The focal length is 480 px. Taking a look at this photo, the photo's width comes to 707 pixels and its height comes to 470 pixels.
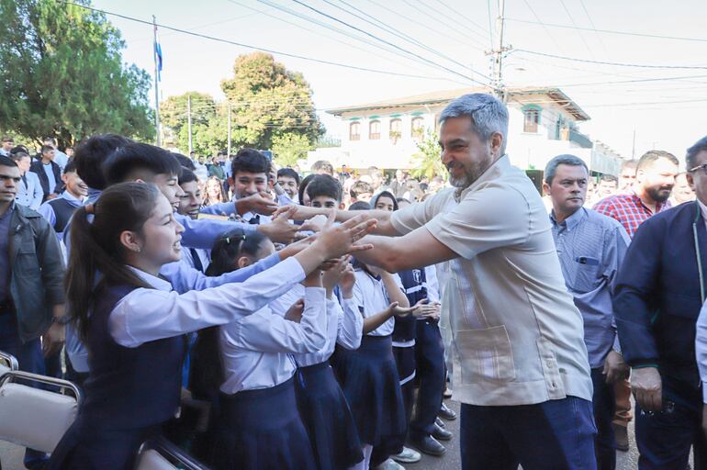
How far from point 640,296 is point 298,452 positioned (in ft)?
5.96

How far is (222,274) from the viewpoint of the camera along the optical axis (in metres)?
2.23

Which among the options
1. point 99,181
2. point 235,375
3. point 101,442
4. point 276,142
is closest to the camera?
point 101,442

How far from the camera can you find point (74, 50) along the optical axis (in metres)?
19.2

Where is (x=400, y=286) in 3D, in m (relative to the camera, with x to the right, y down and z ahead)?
(0.36, 0.39, 3.64)

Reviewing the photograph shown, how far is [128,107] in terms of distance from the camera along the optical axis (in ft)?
66.9

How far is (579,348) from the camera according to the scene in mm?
1934

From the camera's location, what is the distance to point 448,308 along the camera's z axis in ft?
6.77

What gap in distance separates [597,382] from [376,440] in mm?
1427

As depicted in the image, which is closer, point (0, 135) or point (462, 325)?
point (462, 325)

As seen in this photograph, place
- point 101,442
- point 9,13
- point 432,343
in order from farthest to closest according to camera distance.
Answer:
point 9,13, point 432,343, point 101,442

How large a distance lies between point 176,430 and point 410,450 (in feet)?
6.93

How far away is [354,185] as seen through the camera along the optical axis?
276 inches

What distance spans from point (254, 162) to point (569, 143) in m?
29.0

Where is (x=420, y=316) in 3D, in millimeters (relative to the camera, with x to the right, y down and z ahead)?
(482, 588, 3486)

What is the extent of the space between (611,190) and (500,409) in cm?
754

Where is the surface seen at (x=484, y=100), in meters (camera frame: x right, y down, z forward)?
(0.52, -0.54, 1.92)

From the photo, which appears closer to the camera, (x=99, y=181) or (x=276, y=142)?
(x=99, y=181)

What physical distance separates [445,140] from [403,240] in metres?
0.45

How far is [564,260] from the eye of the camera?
3.18 m

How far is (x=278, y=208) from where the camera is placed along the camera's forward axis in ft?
8.86

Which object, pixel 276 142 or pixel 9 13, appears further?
pixel 276 142

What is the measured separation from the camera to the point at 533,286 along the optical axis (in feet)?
6.09
